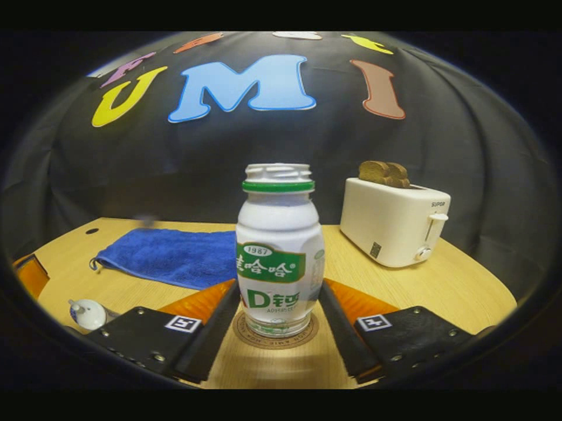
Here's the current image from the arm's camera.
### Depth-wise, which is further back, the round coaster at (x=275, y=337) or the boxy white toaster at (x=395, y=222)?
(1) the boxy white toaster
(2) the round coaster
1

### What's the length of the vector from the boxy white toaster at (x=395, y=222) to the round coaster at (x=275, y=337)?
(1) 10 in
(2) 6 in
1

### How far from the camera would you say pixel (x=342, y=191) is?
(1) 35 in
(2) 17 in
2

### What's nearer the camera in this picture, pixel (x=253, y=256) or pixel (x=249, y=145)?
(1) pixel (x=249, y=145)
(2) pixel (x=253, y=256)
2

### Pixel (x=398, y=227) is less than 20 in from camera, true?
(1) No
(2) Yes
2

### how far away is pixel (x=253, y=256) from pixel (x=249, y=145)
(1) 22 in
(2) 14 in
2

